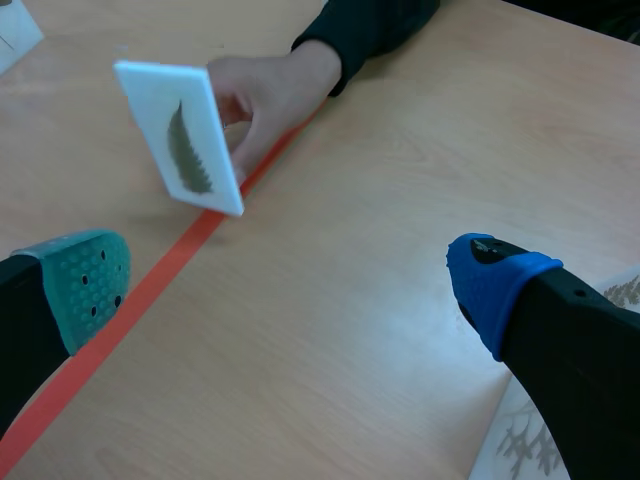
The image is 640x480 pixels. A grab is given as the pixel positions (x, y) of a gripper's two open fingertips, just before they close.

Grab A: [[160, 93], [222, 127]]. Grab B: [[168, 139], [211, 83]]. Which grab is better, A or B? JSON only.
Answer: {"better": "B", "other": "finger_hits_object"}

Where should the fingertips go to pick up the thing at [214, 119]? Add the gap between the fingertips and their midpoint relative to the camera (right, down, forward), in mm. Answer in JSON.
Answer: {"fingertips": [[113, 95], [230, 125]], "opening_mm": 83, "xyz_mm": [-100, -83, 251]}

